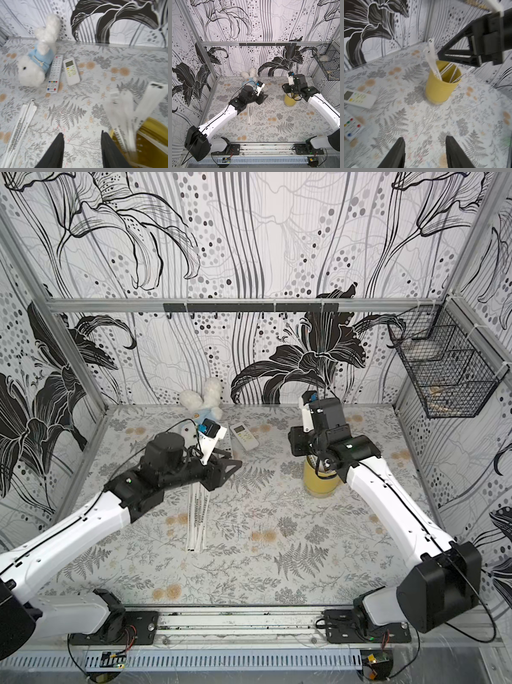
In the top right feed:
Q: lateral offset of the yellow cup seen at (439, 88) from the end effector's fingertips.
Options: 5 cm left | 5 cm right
5 cm right
